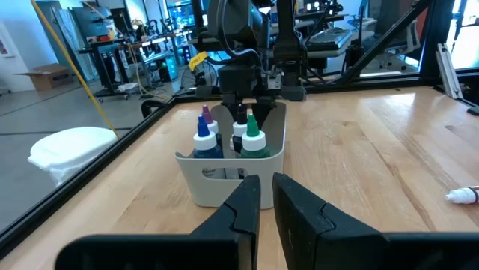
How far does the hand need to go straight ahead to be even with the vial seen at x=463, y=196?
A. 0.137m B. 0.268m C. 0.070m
A. 0.137m
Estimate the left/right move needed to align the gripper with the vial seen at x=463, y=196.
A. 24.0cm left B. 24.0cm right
B. 24.0cm right
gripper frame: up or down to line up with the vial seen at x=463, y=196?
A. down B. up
A. down
